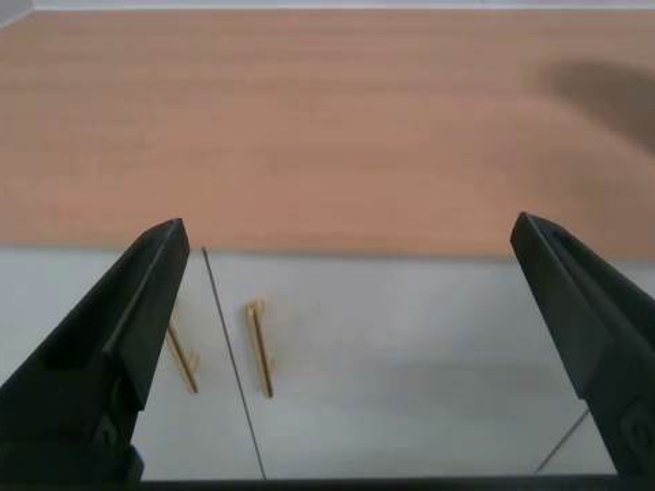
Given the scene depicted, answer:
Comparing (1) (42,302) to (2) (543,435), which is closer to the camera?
(1) (42,302)

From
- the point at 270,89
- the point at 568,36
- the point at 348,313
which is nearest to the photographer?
the point at 348,313

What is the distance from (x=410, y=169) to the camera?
386 mm

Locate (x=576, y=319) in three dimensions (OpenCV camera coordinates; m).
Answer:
(0.056, 0.017, 0.101)

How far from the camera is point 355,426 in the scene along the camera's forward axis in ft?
1.867

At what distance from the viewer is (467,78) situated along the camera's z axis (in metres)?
0.545

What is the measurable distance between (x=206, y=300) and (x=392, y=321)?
16.3cm

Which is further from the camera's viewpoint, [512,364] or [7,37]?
[7,37]

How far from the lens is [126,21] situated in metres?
0.742

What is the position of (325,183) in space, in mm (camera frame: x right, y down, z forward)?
(-2, -52, 370)

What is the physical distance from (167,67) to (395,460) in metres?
0.637

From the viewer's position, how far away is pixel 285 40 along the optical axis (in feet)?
2.156

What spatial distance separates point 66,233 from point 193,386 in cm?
23.9

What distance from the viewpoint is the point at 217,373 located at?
47.8 centimetres

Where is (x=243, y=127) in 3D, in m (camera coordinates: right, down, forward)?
(-0.084, -0.119, 0.447)

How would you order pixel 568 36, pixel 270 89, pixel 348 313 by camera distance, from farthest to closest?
1. pixel 568 36
2. pixel 270 89
3. pixel 348 313

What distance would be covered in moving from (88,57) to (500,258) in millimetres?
601

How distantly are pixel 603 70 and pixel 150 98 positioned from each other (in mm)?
557

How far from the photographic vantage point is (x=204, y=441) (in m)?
0.632

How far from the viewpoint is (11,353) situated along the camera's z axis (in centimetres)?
46.7

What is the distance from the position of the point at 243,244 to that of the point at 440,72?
1.240 ft

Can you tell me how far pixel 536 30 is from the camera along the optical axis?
0.694 m
